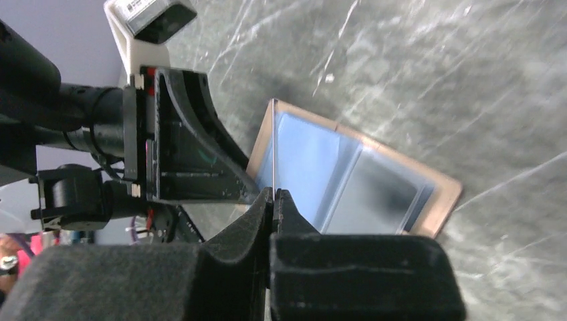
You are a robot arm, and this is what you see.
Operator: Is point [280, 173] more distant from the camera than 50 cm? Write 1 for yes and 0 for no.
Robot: 0
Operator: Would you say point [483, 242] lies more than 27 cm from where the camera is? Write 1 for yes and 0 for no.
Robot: 0
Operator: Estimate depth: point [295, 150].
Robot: roughly 27.4 cm
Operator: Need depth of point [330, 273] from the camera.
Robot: roughly 3.1 cm
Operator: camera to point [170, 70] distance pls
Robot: roughly 20.0 cm
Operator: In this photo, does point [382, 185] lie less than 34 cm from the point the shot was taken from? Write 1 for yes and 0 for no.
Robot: 1
